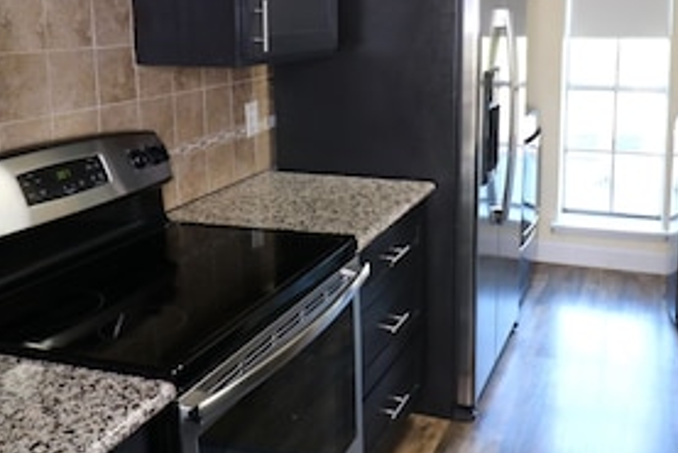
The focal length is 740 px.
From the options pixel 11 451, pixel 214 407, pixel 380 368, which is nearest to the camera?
pixel 11 451

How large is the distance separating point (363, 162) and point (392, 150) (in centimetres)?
13

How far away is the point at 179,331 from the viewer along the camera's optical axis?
4.96ft

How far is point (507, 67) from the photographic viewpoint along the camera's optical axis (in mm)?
2895

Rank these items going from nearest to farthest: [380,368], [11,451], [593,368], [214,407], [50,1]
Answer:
1. [11,451]
2. [214,407]
3. [50,1]
4. [380,368]
5. [593,368]

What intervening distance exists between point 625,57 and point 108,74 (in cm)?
295

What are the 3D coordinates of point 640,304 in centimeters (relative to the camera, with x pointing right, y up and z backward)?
(158, -40, -376)

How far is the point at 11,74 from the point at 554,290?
9.98ft

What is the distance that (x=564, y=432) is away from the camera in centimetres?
274

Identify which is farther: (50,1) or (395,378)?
(395,378)

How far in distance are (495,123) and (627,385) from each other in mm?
1221

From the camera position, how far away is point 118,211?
6.82 feet

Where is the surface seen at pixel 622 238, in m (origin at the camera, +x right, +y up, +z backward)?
(1.67, -0.07, -4.17)

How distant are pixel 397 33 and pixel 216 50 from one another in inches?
30.6

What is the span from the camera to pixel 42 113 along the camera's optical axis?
189cm

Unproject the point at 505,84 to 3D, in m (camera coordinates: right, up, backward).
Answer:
(0.68, 0.58, -2.88)

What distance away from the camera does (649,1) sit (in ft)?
12.3

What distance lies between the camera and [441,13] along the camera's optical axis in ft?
8.09

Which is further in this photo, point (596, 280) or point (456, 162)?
point (596, 280)

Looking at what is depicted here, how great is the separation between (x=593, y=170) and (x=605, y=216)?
293 mm

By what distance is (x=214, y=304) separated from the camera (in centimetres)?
164

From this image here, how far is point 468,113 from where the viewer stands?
2.53m
